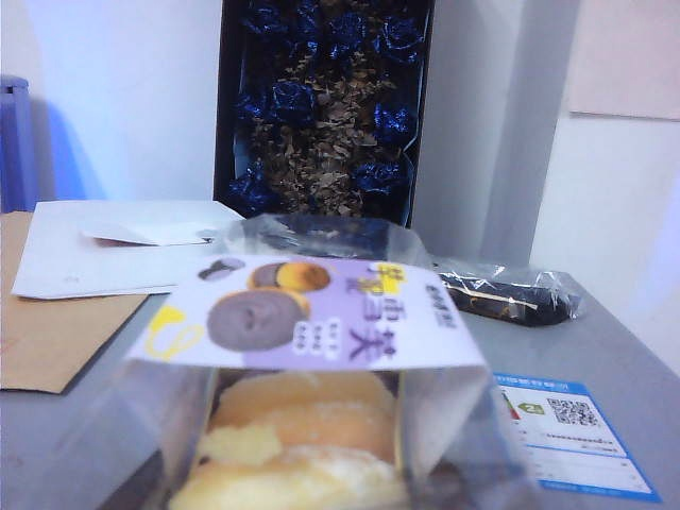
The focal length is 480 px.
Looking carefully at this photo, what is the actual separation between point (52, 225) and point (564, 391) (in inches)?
13.05

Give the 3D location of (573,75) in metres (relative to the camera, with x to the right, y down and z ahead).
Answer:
(0.195, -0.152, 0.416)

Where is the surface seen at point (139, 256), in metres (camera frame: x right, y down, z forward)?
(-0.126, 0.002, 0.295)

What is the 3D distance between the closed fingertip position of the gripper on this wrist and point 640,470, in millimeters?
123

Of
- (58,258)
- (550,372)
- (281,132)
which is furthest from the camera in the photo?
(281,132)

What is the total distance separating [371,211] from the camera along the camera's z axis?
20.18 inches

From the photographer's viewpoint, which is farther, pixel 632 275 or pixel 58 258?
pixel 632 275

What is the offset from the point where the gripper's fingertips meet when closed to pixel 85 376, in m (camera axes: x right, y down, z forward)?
(-0.086, 0.008, 0.081)

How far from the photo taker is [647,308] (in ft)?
1.543

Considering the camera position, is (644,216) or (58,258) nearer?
(58,258)

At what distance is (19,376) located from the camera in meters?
0.172

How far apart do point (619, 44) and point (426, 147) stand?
0.254m

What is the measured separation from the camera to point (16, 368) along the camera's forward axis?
17.6 centimetres

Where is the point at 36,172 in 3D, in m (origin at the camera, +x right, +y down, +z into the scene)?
(-0.411, -0.107, 0.645)

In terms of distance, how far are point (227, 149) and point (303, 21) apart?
0.158 meters

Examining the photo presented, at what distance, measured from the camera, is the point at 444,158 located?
62.7 cm

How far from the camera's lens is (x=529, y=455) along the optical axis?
0.518ft

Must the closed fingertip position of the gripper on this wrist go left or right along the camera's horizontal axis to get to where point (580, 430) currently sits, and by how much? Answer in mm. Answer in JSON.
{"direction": "right", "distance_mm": 92}

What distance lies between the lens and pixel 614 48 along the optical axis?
1.337ft

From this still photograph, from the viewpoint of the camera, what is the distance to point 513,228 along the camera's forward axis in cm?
52.5

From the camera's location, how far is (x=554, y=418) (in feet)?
0.586

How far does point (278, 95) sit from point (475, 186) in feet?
0.921

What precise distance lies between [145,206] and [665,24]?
460 millimetres

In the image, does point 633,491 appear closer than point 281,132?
Yes

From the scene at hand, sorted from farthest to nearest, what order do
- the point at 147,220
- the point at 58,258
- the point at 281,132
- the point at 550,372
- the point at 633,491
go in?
the point at 281,132
the point at 147,220
the point at 58,258
the point at 550,372
the point at 633,491

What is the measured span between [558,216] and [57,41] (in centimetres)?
62.9

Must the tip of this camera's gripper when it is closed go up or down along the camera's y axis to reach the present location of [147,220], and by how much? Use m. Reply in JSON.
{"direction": "up", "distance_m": 0.062}
